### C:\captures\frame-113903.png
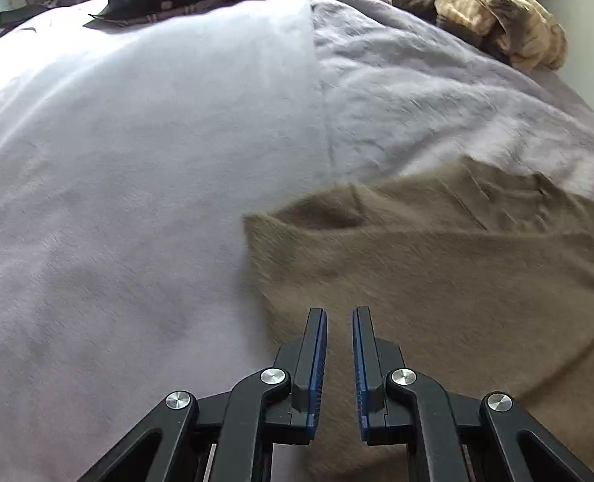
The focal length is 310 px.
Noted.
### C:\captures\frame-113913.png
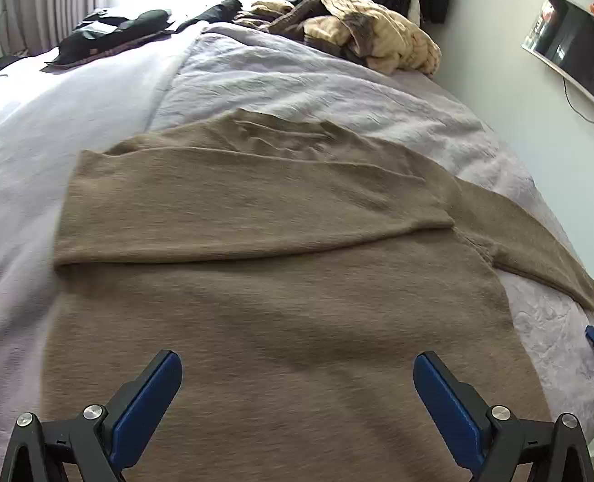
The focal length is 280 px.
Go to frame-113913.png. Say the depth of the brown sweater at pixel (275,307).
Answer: about 18.3 cm
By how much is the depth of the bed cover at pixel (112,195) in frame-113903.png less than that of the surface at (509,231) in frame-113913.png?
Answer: 9.0 cm
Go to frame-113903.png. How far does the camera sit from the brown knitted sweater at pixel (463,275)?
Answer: about 18.6 cm
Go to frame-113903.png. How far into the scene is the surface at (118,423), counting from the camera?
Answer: about 12.6 cm
